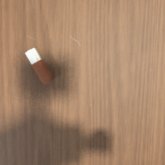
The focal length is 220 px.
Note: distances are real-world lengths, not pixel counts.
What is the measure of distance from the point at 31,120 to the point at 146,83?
0.465 feet

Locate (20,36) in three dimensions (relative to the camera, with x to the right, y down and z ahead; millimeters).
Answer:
(-70, -52, 255)

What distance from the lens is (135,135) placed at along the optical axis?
25.8cm

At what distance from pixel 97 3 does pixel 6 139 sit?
191mm

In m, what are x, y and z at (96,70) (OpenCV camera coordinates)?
(0.016, -0.014, 0.254)

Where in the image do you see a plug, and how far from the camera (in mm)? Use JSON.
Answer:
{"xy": [39, 66], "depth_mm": 245}

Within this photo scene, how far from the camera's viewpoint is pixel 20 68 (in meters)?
0.258

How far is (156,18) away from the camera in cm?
24.6

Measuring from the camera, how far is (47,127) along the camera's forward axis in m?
0.262

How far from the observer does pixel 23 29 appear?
25.4cm

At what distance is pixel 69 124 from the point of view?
260 mm

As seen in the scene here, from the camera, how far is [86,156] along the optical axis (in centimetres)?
26.2

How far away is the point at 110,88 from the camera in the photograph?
0.255 m

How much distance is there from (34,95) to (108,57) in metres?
0.097
